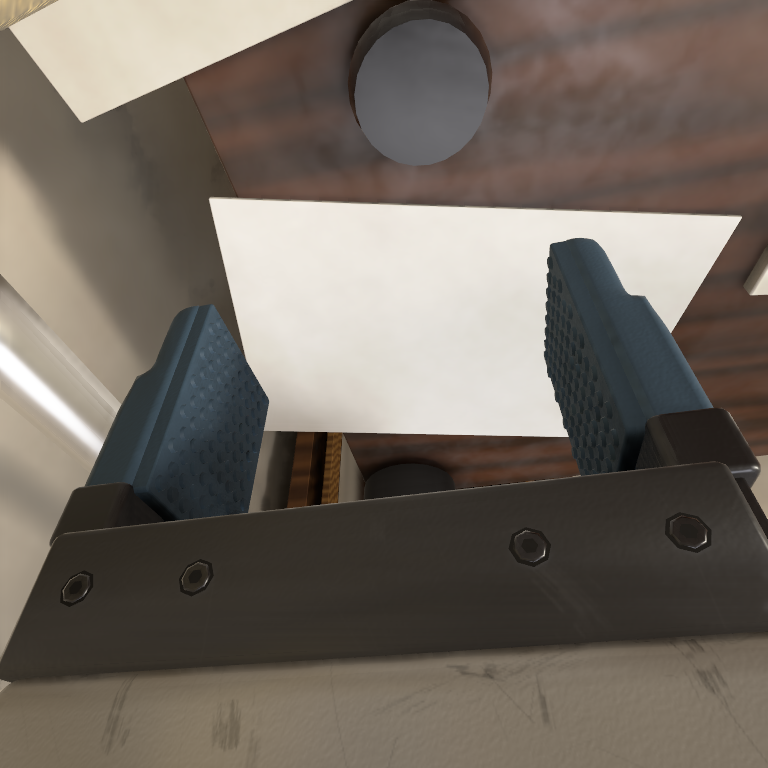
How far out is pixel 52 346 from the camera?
0.166m

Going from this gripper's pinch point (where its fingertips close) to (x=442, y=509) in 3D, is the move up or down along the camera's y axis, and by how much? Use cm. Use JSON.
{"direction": "down", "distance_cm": 3.0}

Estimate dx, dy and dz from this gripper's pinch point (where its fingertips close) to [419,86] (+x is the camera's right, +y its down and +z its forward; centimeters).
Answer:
(1.6, -13.1, 11.4)

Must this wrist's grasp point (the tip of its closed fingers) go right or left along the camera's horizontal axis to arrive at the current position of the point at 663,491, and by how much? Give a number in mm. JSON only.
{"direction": "right", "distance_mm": 33}

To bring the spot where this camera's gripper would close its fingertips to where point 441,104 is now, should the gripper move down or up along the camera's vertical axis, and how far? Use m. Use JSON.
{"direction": "up", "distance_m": 0.126}

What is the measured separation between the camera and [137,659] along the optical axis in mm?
61

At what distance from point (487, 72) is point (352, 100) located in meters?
0.067

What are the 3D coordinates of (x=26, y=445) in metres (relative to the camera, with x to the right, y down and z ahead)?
(-0.265, 0.046, 0.374)

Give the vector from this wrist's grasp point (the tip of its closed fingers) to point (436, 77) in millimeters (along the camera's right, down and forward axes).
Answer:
(24, -134, 111)

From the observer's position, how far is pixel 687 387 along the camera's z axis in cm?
7.8

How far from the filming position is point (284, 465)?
2.891ft

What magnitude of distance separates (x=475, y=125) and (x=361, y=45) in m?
0.067

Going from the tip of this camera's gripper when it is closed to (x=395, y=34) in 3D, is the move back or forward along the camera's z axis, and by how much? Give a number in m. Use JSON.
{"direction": "forward", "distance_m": 0.098}

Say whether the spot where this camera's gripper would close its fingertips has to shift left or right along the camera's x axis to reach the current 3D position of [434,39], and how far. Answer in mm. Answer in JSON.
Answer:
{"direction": "right", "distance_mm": 22}

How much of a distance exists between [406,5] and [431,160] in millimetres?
68

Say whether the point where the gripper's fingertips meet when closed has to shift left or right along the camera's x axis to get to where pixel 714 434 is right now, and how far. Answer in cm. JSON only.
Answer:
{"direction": "right", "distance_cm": 4.5}

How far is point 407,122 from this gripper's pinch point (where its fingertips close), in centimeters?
17.5

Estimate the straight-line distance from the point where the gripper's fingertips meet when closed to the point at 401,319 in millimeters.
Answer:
259

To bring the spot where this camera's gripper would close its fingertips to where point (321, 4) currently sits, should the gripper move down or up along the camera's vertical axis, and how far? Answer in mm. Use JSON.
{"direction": "up", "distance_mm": 168}

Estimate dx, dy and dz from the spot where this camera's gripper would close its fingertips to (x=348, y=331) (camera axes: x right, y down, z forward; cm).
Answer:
(-2.9, -2.8, 26.5)
